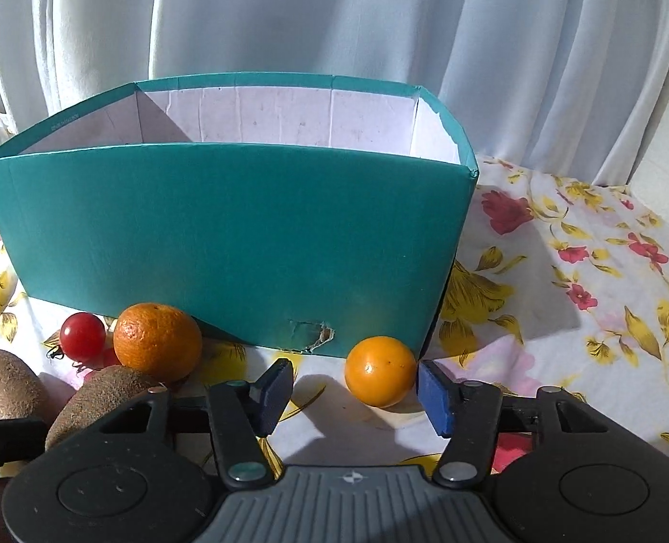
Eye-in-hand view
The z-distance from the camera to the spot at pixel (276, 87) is 28.6 centimeters.
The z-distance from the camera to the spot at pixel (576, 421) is 6.6 centimeters.
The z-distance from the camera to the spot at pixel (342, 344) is 17.2 centimeters.
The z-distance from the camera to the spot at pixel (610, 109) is 37.8 centimeters.
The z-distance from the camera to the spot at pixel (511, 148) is 43.3 centimeters.
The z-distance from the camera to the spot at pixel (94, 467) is 4.8 centimeters.
